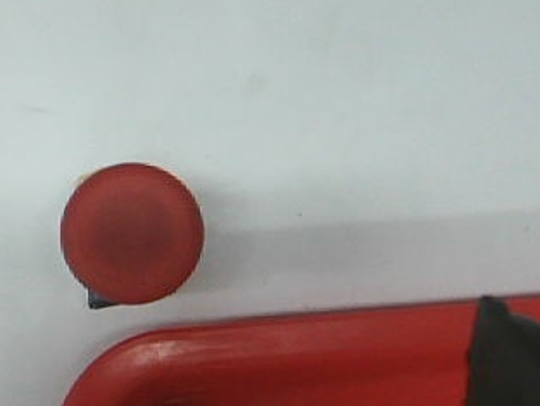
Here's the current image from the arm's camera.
The spot at <200, 194> has a depth from the camera of 0.306 meters.
The 3D distance between the spot at <75, 313> and the spot at <125, 104> comes to 0.078 meters.
Relative to the camera, the spot at <88, 145> sits at a depth of 0.301 meters.
The z-distance from the camera to the spot at <125, 104> is 0.306 meters.
